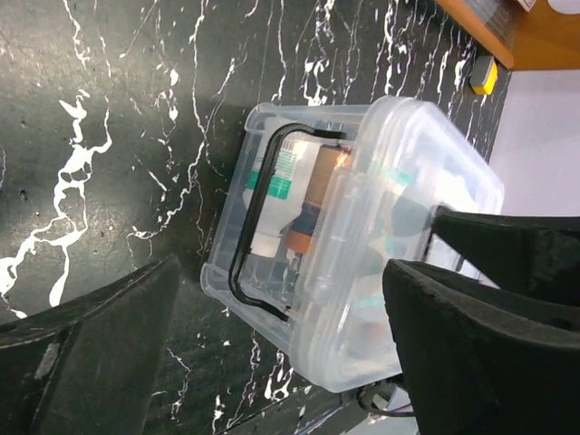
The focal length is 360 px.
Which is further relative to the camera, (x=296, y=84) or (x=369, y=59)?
(x=369, y=59)

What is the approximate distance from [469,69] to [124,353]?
58.8cm

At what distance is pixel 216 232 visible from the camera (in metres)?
0.274

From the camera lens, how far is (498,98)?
2.088 feet

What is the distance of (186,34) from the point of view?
22.0 centimetres

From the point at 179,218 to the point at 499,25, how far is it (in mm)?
592

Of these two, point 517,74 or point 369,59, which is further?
point 517,74

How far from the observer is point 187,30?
8.64 inches

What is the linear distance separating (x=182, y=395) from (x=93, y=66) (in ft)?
0.821

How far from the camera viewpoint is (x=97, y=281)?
220 mm

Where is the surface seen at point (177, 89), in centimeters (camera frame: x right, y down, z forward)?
(-6.8, -8.3, 22.5)

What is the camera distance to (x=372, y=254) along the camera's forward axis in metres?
0.189

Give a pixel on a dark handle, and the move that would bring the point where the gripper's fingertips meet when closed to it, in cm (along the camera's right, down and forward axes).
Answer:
(246, 246), offset (-1.9, -0.4, 5.2)

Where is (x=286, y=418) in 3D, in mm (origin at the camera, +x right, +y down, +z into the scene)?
(4, 233, 414)

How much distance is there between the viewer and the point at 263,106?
10.50 inches

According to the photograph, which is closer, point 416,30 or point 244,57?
point 244,57

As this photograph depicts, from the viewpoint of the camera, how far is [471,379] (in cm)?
7.9

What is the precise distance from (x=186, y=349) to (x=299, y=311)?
13.8cm
